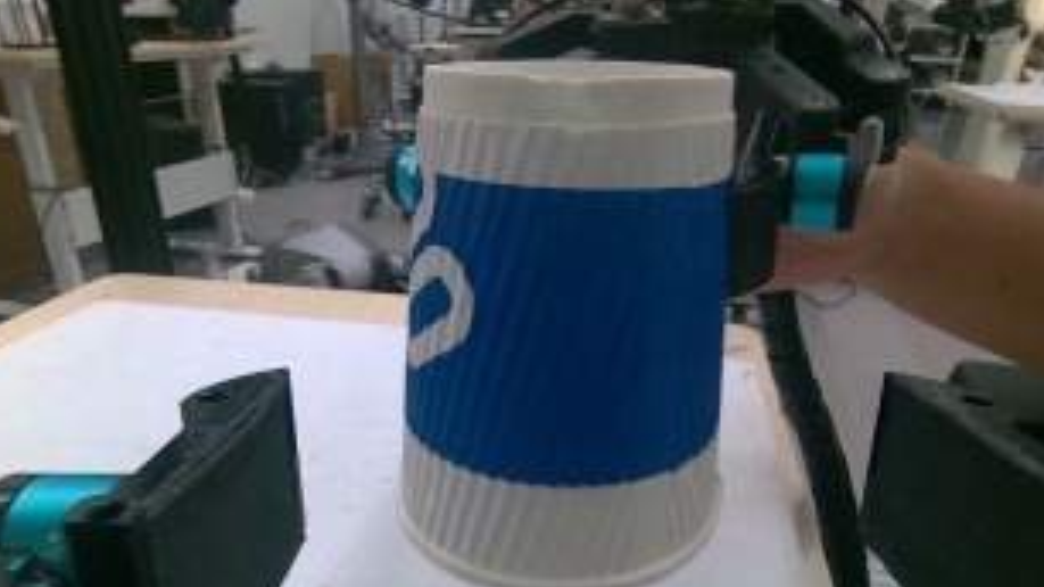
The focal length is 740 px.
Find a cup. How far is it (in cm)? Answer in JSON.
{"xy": [568, 274], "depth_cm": 12.2}
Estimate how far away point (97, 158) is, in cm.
124.0
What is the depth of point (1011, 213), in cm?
28.4
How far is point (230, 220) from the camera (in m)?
2.757
